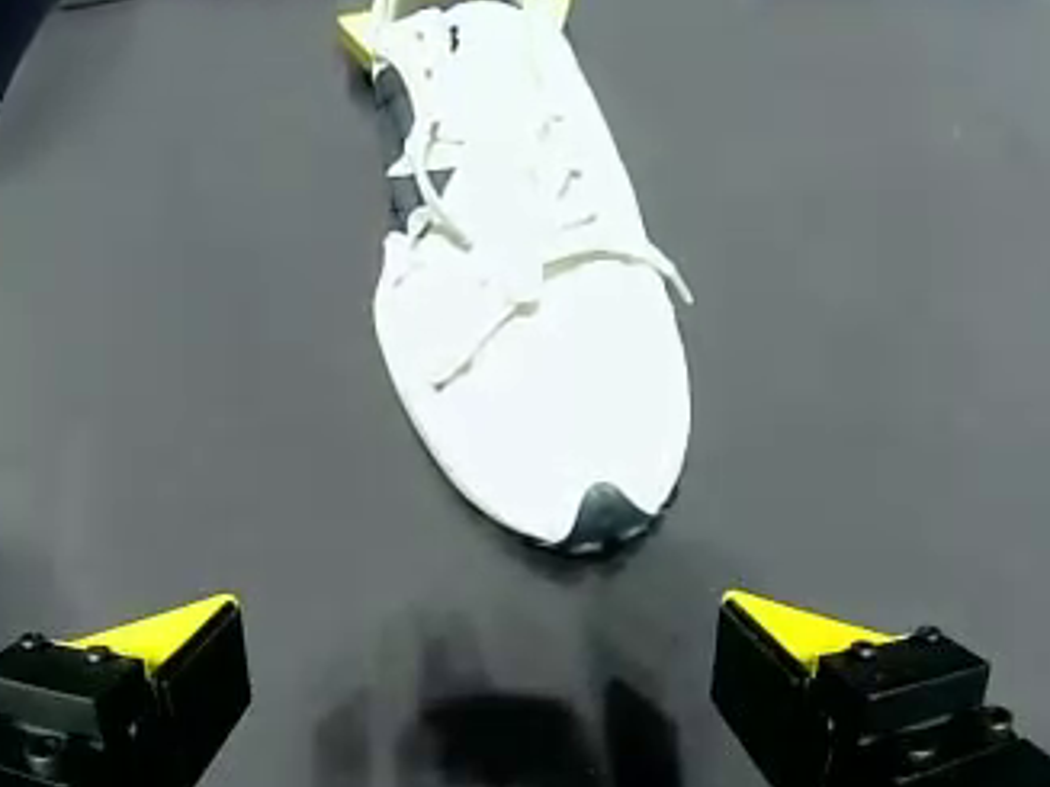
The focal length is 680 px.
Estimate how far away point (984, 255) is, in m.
0.273
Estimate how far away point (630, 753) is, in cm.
20.0
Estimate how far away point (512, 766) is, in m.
0.202
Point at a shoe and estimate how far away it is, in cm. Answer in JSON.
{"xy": [525, 329], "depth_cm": 21.2}
